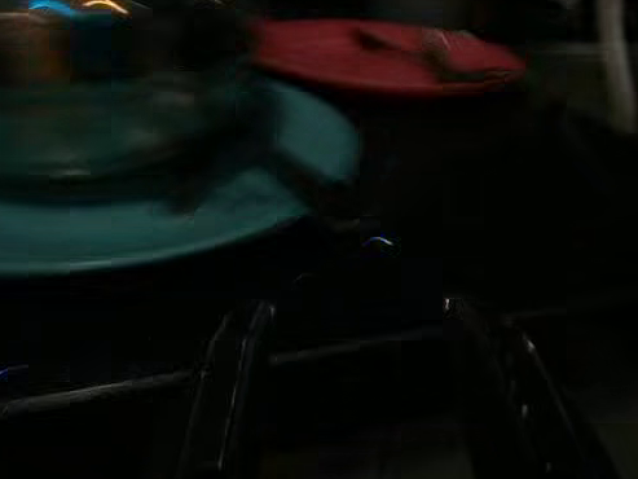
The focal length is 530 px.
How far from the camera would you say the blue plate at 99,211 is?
21.2 centimeters
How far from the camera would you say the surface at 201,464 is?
6.5 centimeters
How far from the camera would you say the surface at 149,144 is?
20.6 centimeters
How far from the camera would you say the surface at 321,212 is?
17.9 centimeters
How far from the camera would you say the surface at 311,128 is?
27.0 centimeters
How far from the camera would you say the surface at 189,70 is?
20.0 centimeters
